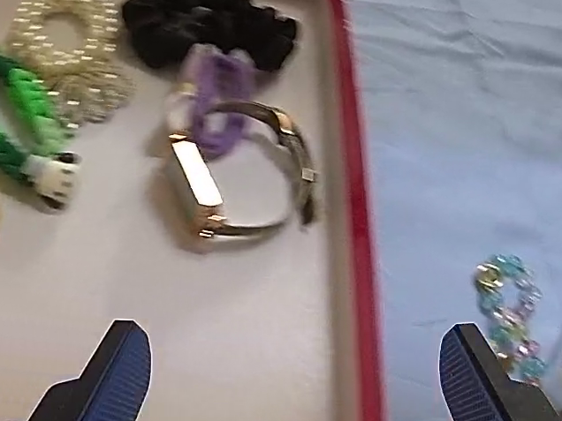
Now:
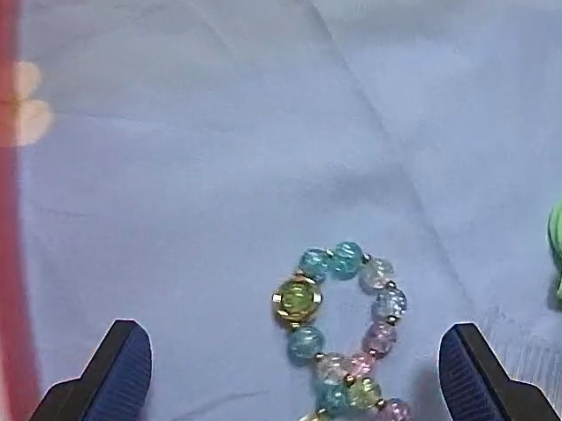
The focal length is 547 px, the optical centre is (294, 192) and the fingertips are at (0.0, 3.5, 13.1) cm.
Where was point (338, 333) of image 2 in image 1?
[506, 301]
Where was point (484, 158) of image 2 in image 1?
out of view
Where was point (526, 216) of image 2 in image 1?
out of view
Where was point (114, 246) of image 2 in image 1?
[394, 219]
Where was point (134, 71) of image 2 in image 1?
[401, 122]
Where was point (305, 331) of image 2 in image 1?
[493, 293]
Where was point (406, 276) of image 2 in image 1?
[538, 284]
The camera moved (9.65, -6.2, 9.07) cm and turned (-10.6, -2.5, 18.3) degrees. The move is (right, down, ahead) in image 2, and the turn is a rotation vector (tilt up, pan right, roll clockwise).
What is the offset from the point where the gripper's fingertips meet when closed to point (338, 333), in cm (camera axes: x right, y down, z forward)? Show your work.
Same point in image 1: (506, 301)
Lens distortion: significant, but it mostly cancels in the depth
Corrected for the turn = (506, 301) rotated by (10.6, 2.5, -18.3) degrees = (540, 125)
Parallax in y = 125 - 333 = -208 px
Pixels from centre = 125 - 192 = -67 px
Depth = (focal length * move down - pixels from centre * move ahead) / parallax = (547 * (-6.2) - (-67) * 9.07) / (-208) = (-3391.4 - (-607.69)) / (-208) = -2783.71 / (-208) = 13.4 cm
Right of the camera = (x - centre x) * depth / focal length = (338 - 294) * 13.4 / 547 = 1.1 cm
Down from the camera = (y - centre y) * depth / focal length = (333 - 192) * 13.4 / 547 = 3.5 cm
Offset = (right, down, depth) - fingertips = (1.1, 3.5, 13.4) - (0.0, 3.5, 13.1) = (1.1, 0.0, 0.3) cm
Between the fingers? yes
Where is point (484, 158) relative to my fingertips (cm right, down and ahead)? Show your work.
Same point in image 1: out of view, so can't triangulate
Estimated depth ~ 15.9 cm
Right of the camera ~ 5.8 cm
Down from the camera ~ -1.1 cm
Offset = (right, down, depth) - fingertips = (5.8, -1.1, 15.9) - (0.0, 3.5, 13.1) = (5.8, -4.6, 2.8) cm
Between the fingers? no
